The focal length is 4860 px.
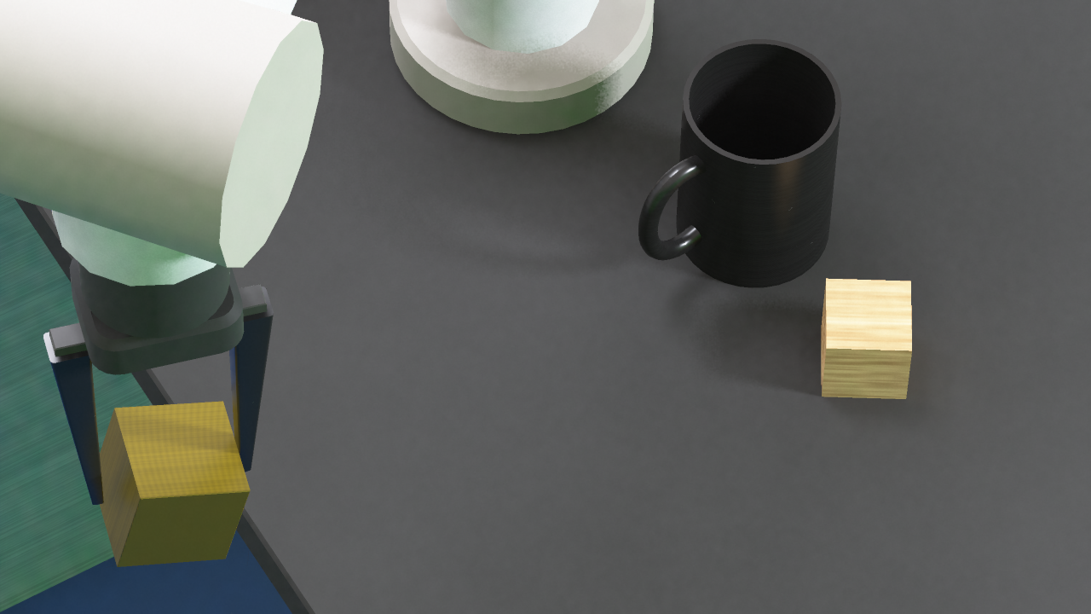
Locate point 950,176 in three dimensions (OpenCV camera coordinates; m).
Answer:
(0.210, -0.068, 2.521)

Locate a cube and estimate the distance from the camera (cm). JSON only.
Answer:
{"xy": [171, 483], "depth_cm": 215.8}

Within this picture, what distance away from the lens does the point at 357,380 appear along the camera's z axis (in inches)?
96.19

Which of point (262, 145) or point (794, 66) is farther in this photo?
point (794, 66)

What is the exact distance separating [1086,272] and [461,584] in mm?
371

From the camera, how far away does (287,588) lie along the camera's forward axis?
93.81 inches

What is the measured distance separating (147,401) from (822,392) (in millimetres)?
824

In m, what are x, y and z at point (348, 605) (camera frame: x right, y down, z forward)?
(-0.096, 0.145, 2.366)

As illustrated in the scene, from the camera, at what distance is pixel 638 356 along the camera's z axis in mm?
2453

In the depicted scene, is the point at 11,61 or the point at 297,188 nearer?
the point at 11,61

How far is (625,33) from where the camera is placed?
2530 millimetres

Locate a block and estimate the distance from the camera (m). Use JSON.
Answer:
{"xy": [866, 338], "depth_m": 2.409}

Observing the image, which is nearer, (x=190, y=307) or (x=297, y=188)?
(x=190, y=307)

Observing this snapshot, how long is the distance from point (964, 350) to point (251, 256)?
1.908ft

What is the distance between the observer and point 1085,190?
2517 mm

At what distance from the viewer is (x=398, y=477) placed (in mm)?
2410

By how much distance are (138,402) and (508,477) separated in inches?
30.86

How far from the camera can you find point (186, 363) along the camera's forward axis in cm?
244.8

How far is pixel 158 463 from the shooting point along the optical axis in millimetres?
2163
